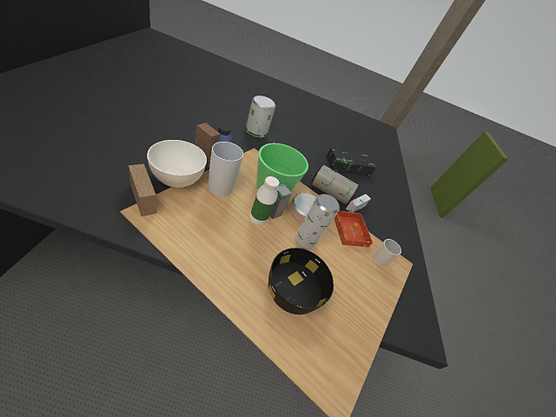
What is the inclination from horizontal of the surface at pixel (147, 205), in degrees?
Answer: 90
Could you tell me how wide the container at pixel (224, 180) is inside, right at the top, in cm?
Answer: 6.6
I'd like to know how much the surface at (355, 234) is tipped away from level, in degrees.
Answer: 0
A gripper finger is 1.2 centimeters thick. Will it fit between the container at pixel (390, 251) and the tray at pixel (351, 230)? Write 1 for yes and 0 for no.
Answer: 1
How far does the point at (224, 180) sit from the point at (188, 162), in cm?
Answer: 13.0
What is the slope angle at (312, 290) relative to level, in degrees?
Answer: 0
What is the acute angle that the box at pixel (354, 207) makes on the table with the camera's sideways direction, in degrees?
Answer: 39
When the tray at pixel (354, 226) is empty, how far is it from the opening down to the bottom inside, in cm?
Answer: 1.8
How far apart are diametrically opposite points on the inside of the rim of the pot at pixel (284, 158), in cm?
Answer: 11.9
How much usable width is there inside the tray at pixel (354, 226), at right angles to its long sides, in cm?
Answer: 7.3
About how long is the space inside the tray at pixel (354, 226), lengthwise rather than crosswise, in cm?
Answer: 9.2
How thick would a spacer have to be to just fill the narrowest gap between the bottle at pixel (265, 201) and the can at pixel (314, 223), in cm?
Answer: 7.4
